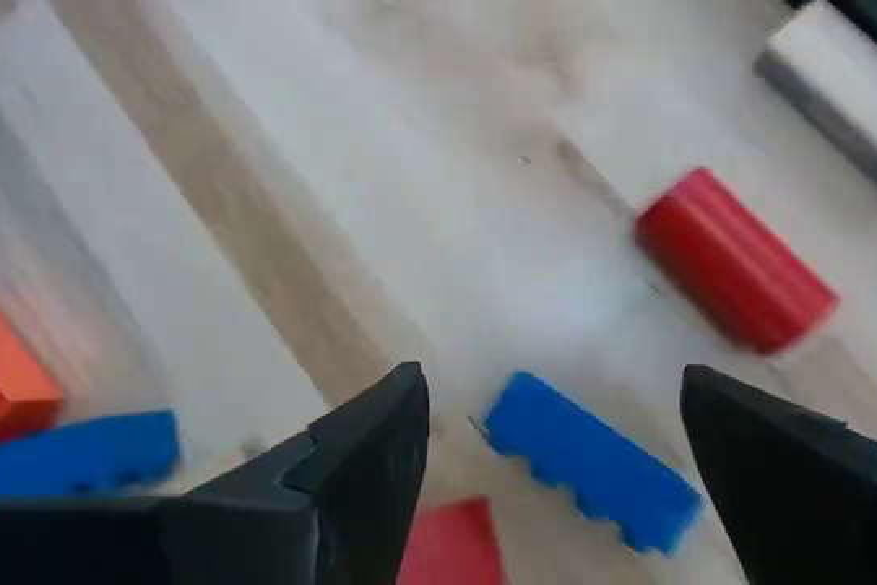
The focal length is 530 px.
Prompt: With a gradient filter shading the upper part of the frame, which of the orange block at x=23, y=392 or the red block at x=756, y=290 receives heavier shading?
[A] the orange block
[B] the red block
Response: B

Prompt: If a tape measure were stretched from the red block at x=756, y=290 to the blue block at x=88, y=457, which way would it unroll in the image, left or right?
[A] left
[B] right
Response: A

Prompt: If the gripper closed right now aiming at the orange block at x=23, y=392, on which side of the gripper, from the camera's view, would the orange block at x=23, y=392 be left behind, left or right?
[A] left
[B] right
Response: A

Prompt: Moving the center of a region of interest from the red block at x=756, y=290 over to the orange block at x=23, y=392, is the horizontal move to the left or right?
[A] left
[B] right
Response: A

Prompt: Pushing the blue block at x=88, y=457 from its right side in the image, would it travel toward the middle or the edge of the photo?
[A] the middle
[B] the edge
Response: B

